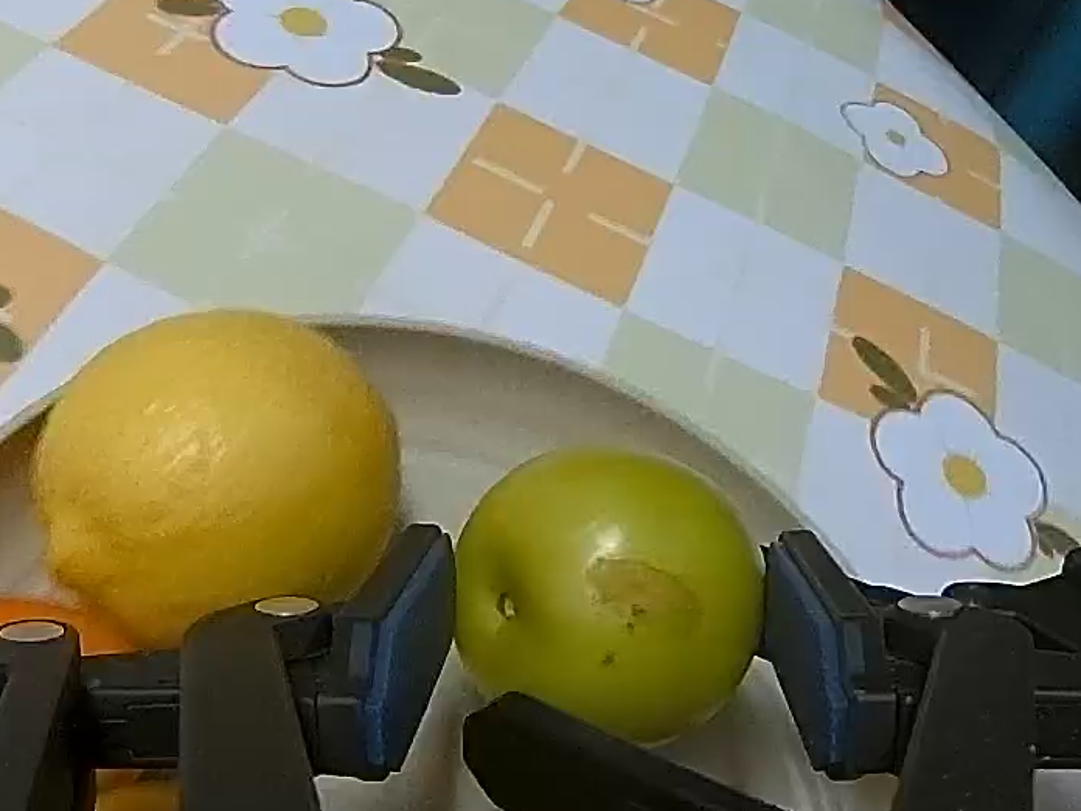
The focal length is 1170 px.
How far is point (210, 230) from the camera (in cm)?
26.0
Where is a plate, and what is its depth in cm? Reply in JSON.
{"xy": [570, 390], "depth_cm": 23.4}
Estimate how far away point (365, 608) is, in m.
0.12
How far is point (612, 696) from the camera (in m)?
0.14
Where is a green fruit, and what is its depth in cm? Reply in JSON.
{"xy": [612, 595], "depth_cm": 14.4}
